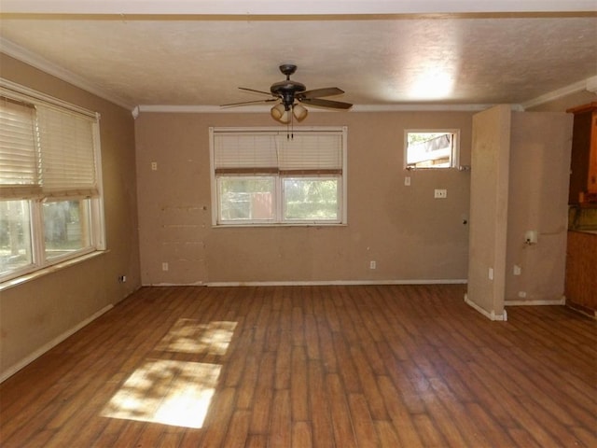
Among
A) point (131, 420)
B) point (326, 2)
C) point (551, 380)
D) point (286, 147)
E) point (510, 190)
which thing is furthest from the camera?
point (286, 147)

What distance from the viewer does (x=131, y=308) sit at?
4.46 metres

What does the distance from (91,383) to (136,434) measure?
0.85 metres

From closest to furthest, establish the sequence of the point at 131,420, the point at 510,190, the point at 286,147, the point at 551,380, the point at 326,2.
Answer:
the point at 326,2 < the point at 131,420 < the point at 551,380 < the point at 510,190 < the point at 286,147

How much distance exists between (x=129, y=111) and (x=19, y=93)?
7.15 feet

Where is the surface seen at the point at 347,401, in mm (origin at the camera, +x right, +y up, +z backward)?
(347, -1259, -2484)

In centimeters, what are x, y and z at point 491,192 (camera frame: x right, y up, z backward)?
(219, 36, -399)

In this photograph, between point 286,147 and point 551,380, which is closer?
point 551,380

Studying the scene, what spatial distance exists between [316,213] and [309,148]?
3.26 feet

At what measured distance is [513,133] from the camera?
4.09 metres

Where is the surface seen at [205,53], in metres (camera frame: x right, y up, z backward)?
(-0.83, 1.53, -3.15)

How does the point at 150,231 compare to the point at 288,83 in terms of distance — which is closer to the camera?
the point at 288,83

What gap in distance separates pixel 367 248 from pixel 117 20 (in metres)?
4.22

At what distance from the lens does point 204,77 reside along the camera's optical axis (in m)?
3.83

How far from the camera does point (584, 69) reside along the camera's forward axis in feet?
12.2

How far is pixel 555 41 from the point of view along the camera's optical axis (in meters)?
2.94

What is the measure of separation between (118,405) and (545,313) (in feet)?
14.8

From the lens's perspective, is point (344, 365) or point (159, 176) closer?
point (344, 365)

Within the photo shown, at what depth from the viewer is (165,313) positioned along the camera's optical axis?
14.1ft

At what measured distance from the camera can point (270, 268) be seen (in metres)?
5.48

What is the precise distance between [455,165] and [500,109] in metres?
1.69

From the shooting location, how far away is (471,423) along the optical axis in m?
2.24

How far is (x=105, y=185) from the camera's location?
4434 millimetres
